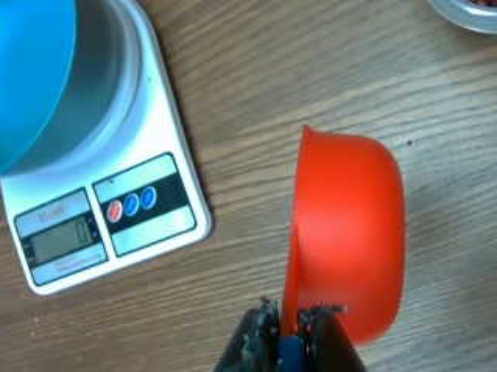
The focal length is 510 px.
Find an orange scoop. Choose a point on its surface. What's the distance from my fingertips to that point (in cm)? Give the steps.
Where the fingertips would meet: pixel (304, 339), depth ≈ 9.5 cm
Orange scoop: pixel (346, 242), depth ≈ 12.4 cm
Forward = object depth - fingertip depth = 12.4 - 9.5 = 2.9 cm
Right of the fingertips ≈ 1.0 cm
Down from the fingertips ≈ -1.3 cm
Distance = sqrt(forward^2 + right^2 + down^2) = sqrt(2.9^2 + 1.0^2 + (-1.3)^2) = 3.3 cm
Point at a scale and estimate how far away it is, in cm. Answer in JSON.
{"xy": [108, 209], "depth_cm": 35.6}
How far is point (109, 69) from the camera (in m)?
0.319
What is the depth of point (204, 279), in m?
0.350
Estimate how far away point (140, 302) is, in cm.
36.3
